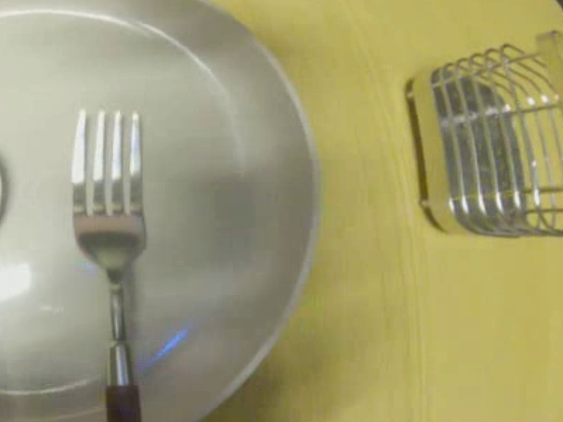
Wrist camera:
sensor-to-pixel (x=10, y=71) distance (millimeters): 153
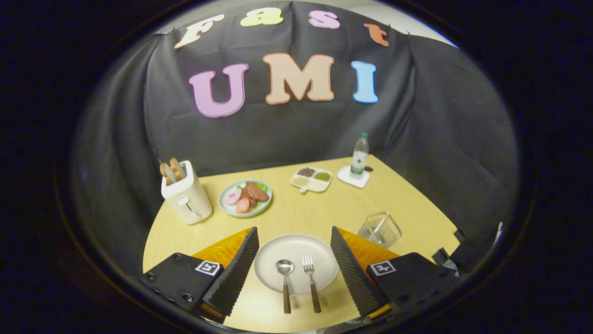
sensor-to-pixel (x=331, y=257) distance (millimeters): 319
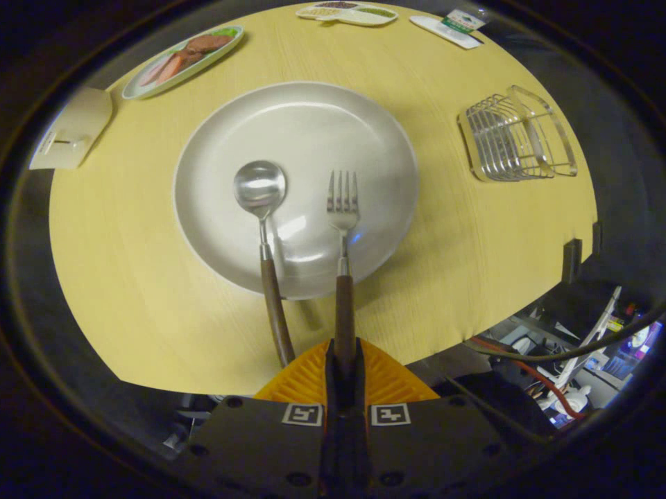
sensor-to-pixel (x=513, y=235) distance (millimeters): 210
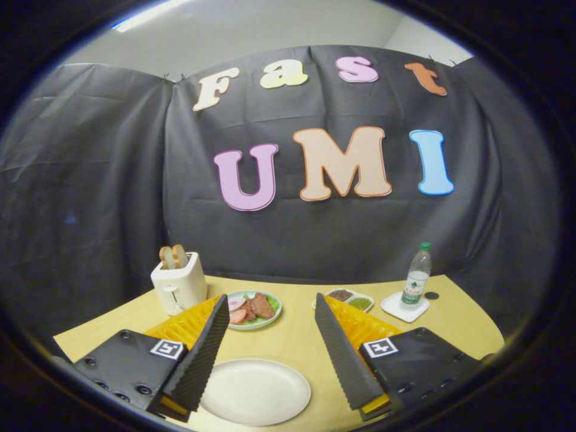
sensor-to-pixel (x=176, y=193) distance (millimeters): 1022
